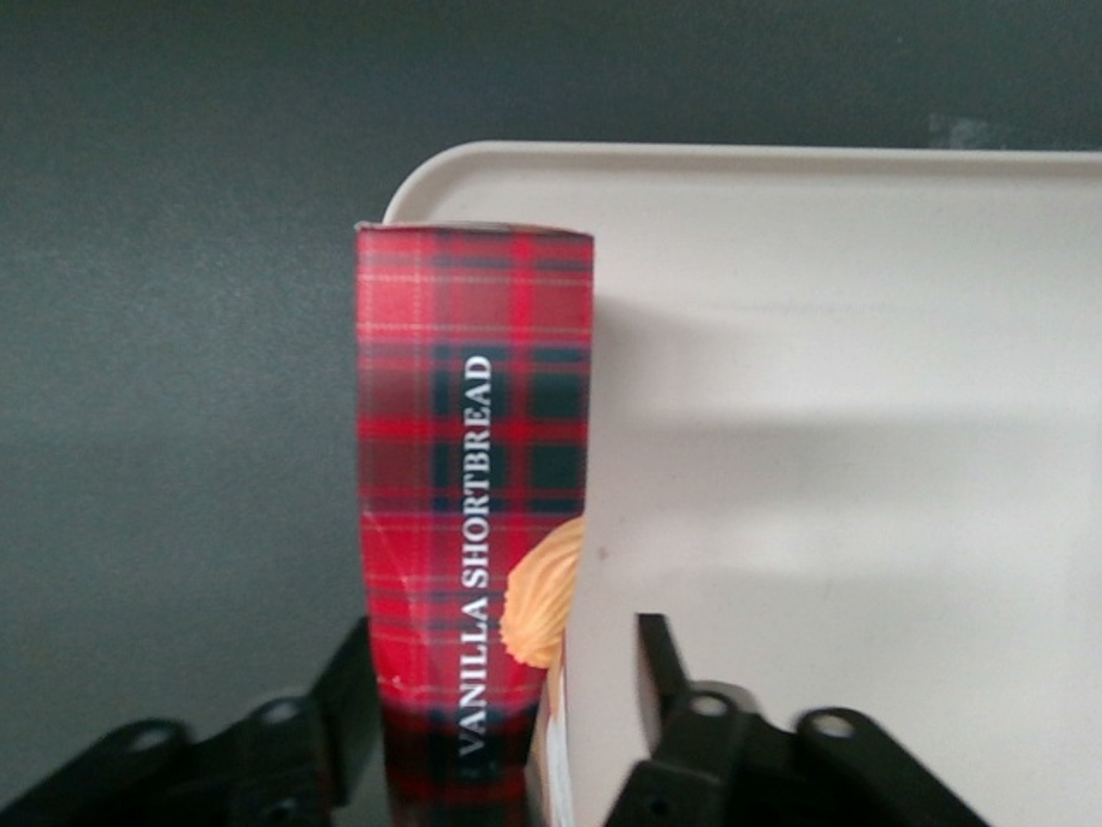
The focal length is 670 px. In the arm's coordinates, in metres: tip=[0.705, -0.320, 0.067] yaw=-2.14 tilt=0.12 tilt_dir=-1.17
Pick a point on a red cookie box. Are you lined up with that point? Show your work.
Red cookie box: at (474, 502)
Spot straight below the gripper: (506, 636)
Offset right in the picture ≈ -0.005 m
Offset up in the picture ≈ 0.043 m
Picture right, in the arm's axes = (cos(yaw), sin(yaw)) = (cos(-2.14), sin(-2.14)) = (-0.539, -0.842)
Picture up, in the arm's axes = (-sin(yaw), cos(yaw)) = (0.842, -0.539)
Move = offset right · picture right + offset up · picture up = -0.005 · (-0.539, -0.842) + 0.043 · (0.842, -0.539) = (0.039, -0.019) m
Goal = tip + move = (0.705, -0.320) + (0.039, -0.019) = (0.744, -0.339) m
Distance to move = √(0.039² + (-0.019)²) = 0.043 m
Lined up (within 0.02 m)? 0.043 ≥ 0.02, so no
